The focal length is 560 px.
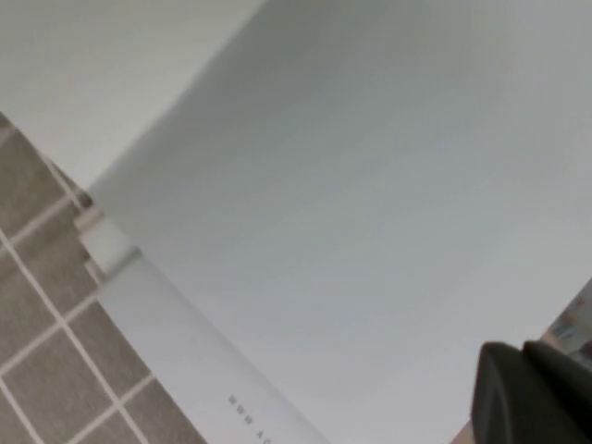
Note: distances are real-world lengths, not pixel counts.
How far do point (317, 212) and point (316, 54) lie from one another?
2.91 inches

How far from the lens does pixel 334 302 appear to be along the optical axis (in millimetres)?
243

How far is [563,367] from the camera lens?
0.336 ft

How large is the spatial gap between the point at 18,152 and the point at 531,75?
242 mm

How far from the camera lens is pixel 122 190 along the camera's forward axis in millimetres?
261

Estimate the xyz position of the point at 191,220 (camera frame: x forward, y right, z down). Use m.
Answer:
(0.252, -0.047, -0.006)

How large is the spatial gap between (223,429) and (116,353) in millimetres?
63

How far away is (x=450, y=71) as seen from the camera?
0.814 feet

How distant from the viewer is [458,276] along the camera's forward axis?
0.24 meters

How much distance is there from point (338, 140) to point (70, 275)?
0.14 metres

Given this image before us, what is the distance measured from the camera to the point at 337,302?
24.3 centimetres

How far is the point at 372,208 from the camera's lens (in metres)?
0.25

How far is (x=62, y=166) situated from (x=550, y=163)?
0.724 ft

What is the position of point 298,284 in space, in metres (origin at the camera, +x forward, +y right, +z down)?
(0.245, 0.002, 0.022)

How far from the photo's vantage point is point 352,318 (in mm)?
242

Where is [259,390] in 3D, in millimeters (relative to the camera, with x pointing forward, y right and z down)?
(243, -15, 68)

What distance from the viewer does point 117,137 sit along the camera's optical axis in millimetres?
267

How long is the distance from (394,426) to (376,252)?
74 mm
